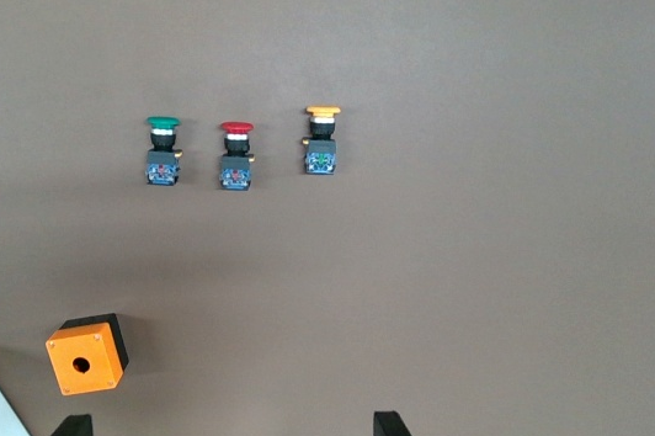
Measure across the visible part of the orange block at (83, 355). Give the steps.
Actual span ≈ 9.1 cm
Edge pixels: (50, 361), (124, 348)
Span in pixels = sqrt((124 - 50)^2 + (361 - 348)^2) = 75 px
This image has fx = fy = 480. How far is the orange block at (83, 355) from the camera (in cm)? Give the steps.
Distance from the camera = focal length * actual span / span in pixels = 480 * 9.1 / 75 = 58.2 cm
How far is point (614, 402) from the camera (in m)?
0.674
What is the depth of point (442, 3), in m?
0.534
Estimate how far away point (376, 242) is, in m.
0.611
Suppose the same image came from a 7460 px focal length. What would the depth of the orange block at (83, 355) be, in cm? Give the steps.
Distance from the camera = focal length * actual span / span in pixels = 7460 * 9.1 / 75 = 905.1 cm
